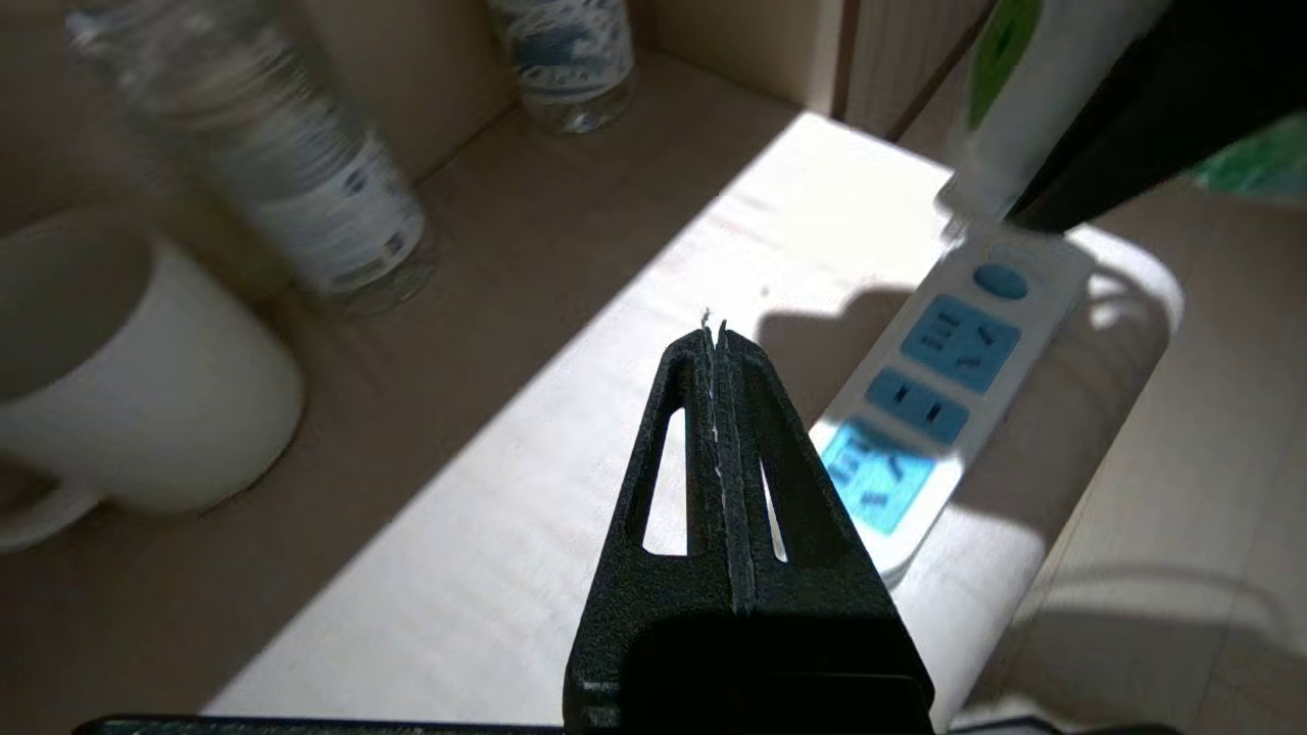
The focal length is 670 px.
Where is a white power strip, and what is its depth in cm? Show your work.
Location: (905, 427)
Endpoints: (875, 344), (997, 424)
Size in pixels = sqrt((997 - 875)^2 + (424 - 344)^2) = 146 px
Actual size ≈ 5.5 cm
Depth = focal length * actual size / size in pixels = 670 * 5.5 / 146 = 25.2 cm
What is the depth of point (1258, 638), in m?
0.820
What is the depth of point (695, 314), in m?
0.328
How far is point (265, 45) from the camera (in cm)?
24.4
